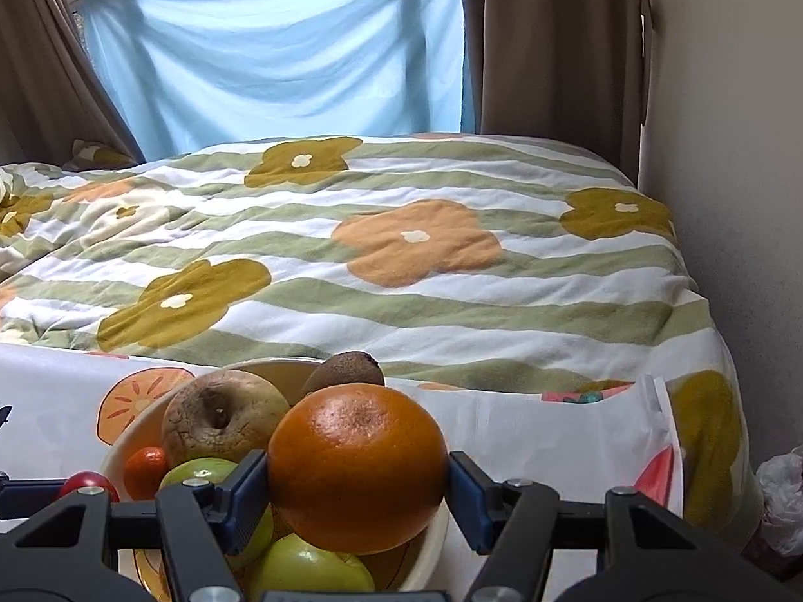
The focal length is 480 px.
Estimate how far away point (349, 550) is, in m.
0.124
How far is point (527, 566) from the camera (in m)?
0.065
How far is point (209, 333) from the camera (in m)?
0.643
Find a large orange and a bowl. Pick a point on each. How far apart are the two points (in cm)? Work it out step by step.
Large orange: at (357, 466), depth ≈ 11.8 cm
Bowl: at (428, 546), depth ≈ 20.2 cm
Gap in the image plane ≈ 6.9 cm
Depth gap = 20.2 − 11.8 = 8.4 cm
Total distance = √(gap in the image plane² + depth gap²) = √(6.9² + 8.4²) = 10.9 cm
